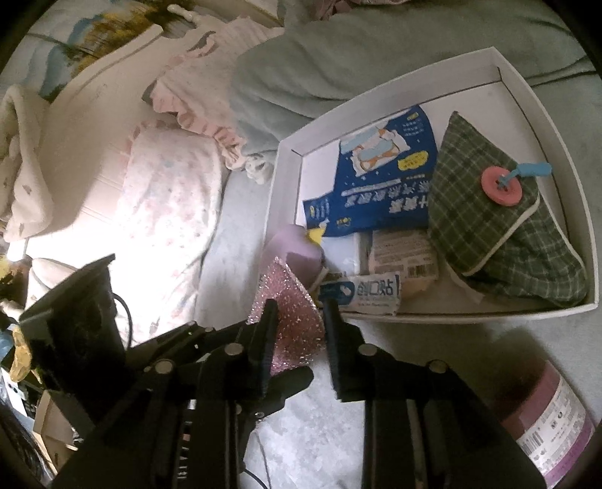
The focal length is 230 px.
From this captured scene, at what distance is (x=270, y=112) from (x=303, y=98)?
5.7 centimetres

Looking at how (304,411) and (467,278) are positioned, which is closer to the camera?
(467,278)

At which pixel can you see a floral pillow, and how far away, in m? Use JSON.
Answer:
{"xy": [169, 196], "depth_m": 0.522}

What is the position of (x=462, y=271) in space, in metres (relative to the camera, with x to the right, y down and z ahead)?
(0.080, 0.011, 0.092)

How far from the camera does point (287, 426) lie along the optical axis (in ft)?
0.578

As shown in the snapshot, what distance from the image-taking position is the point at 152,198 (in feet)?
1.652

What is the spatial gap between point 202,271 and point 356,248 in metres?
0.438

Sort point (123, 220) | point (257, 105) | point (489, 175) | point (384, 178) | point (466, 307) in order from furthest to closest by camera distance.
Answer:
point (123, 220)
point (257, 105)
point (384, 178)
point (466, 307)
point (489, 175)

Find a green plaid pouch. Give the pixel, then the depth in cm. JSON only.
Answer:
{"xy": [489, 233], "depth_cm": 8.1}

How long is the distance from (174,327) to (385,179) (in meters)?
0.492

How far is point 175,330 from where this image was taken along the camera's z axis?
0.173 meters

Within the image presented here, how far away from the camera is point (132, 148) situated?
0.524 metres

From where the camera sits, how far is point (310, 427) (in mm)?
159

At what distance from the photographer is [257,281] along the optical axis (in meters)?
0.306

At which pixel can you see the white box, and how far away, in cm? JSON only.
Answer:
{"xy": [286, 181], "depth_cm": 26.6}

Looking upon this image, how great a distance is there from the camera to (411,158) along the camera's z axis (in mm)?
157

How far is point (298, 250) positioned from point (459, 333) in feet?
0.446

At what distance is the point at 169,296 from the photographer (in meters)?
0.454

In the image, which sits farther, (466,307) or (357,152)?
(357,152)

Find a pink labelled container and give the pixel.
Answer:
(553,425)

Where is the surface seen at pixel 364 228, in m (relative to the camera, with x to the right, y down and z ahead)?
(0.048, -0.014, 0.163)
